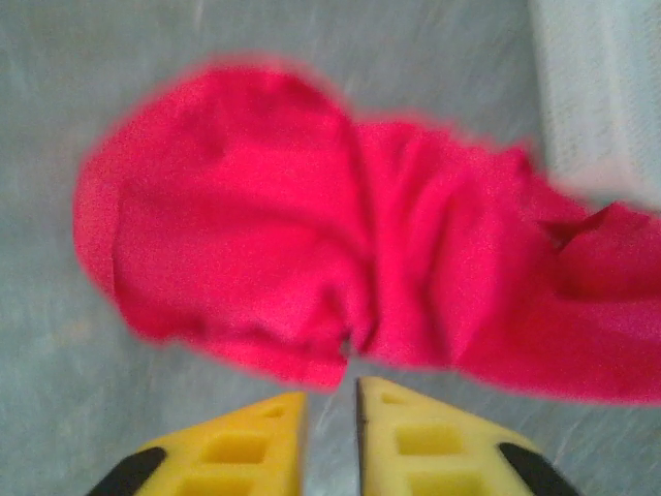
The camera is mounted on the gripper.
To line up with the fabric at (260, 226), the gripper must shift left.
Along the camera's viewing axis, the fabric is 27.7 cm out.
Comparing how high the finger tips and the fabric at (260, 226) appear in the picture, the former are lower.
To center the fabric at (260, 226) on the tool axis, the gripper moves 4.8 cm to the left and 3.5 cm down.
